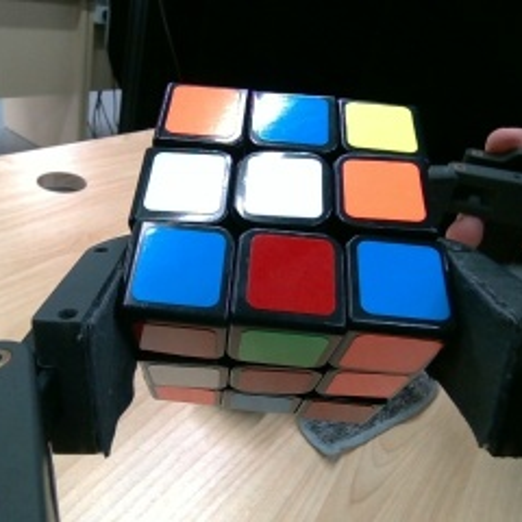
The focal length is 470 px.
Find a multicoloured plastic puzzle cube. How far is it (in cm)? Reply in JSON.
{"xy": [288, 296], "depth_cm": 8.2}
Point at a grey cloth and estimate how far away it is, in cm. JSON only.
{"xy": [336, 438], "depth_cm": 27.5}
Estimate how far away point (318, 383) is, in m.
0.100
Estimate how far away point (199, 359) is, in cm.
9.6
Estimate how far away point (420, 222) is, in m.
0.091
